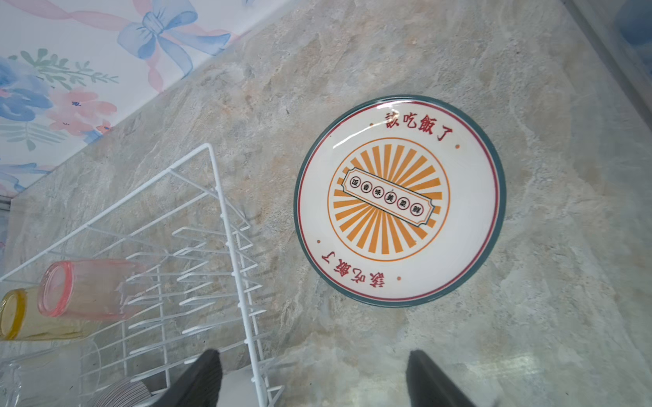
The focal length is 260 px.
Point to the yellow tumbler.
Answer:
[36, 315]

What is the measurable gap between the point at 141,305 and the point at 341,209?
1.087 feet

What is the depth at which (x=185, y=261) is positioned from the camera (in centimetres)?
38.4

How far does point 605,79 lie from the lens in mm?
253

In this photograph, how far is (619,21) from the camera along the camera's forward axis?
29.4 cm

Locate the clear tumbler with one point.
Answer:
(40, 386)

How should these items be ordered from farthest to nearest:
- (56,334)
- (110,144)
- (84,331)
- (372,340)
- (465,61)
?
(110,144)
(84,331)
(56,334)
(465,61)
(372,340)

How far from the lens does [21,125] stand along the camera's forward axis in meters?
0.500

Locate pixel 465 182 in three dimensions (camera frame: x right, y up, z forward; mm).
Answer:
(129, 18, 252)

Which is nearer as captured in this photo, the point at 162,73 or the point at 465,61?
the point at 465,61

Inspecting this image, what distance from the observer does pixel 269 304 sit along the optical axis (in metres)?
0.319

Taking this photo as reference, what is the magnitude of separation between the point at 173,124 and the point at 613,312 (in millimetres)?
596

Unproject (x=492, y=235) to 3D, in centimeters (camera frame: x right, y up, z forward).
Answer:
(13.9, -2.5, 22.6)

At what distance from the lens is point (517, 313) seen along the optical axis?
23.4 centimetres

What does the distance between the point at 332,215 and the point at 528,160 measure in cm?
19.5

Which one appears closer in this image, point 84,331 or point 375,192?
point 375,192

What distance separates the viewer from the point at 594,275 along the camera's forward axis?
223 millimetres

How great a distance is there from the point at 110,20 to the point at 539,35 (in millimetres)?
564

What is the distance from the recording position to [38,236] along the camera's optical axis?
1.814 ft
